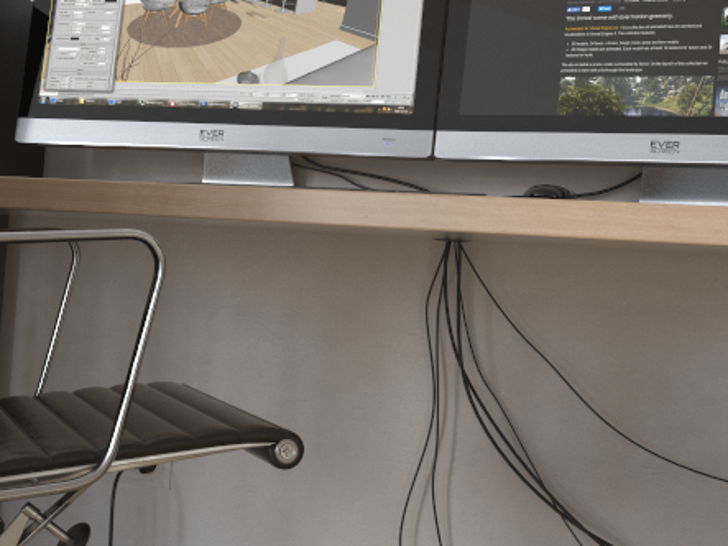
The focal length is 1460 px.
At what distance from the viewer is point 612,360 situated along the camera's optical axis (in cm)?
218

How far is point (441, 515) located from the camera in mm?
2290

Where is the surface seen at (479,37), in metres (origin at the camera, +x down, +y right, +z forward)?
(-0.35, 0.17, 2.14)

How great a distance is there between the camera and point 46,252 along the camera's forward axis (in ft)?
8.57

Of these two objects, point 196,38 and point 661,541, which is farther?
point 196,38

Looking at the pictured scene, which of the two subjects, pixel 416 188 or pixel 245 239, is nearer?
pixel 416 188

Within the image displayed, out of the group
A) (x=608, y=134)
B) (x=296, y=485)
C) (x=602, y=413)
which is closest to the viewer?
(x=608, y=134)

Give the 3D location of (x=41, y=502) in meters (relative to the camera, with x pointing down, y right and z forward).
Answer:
(0.40, -0.56, 2.61)

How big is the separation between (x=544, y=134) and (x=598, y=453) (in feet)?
1.61

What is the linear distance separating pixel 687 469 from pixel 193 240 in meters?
0.92

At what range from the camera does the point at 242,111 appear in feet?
7.42

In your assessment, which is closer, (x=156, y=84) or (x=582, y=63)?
(x=582, y=63)

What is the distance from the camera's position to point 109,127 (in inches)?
92.0

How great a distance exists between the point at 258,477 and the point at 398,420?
0.89ft

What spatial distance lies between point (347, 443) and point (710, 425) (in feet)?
1.92

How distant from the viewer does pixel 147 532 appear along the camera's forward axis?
2514 millimetres

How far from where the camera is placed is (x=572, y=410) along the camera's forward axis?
2202mm

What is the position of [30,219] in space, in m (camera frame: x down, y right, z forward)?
(-0.10, -0.60, 2.63)

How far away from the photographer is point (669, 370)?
2142 mm

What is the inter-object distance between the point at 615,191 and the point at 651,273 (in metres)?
0.13

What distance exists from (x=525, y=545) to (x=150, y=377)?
2.34 ft

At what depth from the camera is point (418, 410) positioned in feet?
7.57

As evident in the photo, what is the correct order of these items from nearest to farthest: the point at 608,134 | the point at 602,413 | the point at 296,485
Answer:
the point at 608,134 → the point at 602,413 → the point at 296,485
